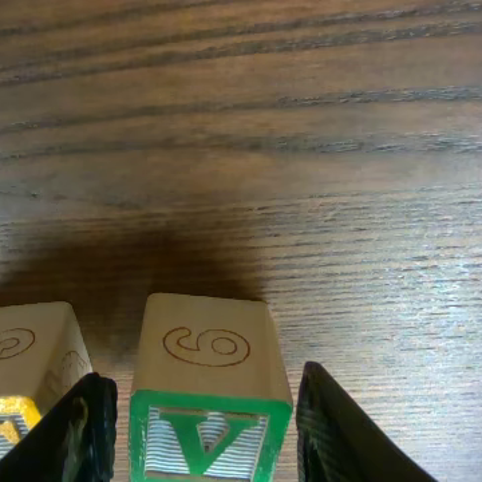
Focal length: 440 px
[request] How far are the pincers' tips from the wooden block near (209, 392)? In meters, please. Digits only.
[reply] 0.017
